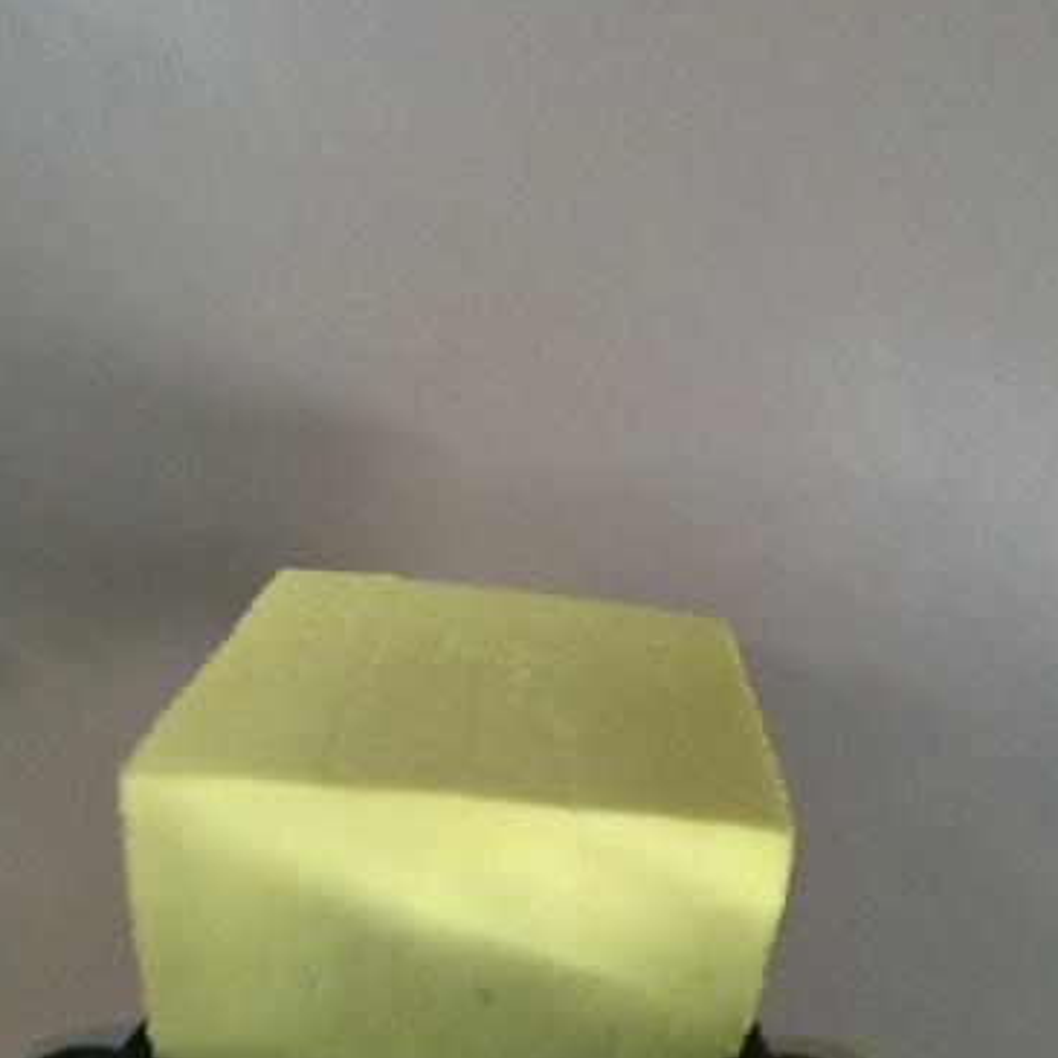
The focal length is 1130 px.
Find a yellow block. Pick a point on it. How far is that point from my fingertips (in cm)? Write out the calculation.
Where the fingertips would meet: at (469, 1008), depth ≈ 16.4 cm
Yellow block: at (462, 833), depth ≈ 10.4 cm
Forward = object depth - fingertip depth = 10.4 - 16.4 = -6.0 cm
Right of the fingertips ≈ 0.3 cm
Down from the fingertips ≈ -3.9 cm
Distance = √(forward² + right² + down²) = √((-6.0)² + 0.3² + (-3.9)²) = 7.2 cm
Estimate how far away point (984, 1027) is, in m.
0.303
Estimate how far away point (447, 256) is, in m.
0.250
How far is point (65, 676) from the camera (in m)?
0.271
